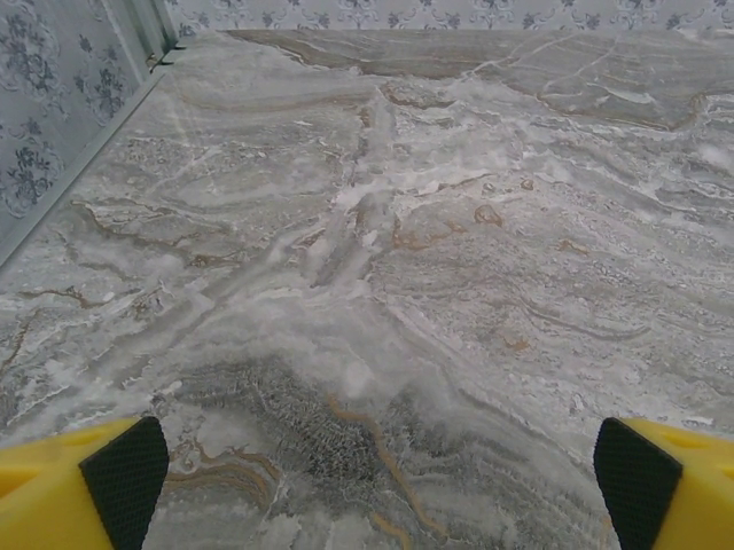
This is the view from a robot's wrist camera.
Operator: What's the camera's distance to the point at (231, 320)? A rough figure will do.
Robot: 20 cm
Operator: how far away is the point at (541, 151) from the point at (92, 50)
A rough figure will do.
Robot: 36 cm
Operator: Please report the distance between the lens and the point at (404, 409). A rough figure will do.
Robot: 17 cm
